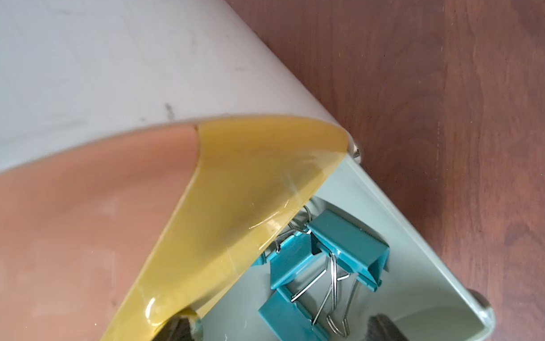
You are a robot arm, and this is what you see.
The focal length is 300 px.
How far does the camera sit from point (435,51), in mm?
189
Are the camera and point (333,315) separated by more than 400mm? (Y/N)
N
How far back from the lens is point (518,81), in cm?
16.5
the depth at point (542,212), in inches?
6.5
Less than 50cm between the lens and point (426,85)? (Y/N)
Y
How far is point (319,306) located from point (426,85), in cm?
17.4
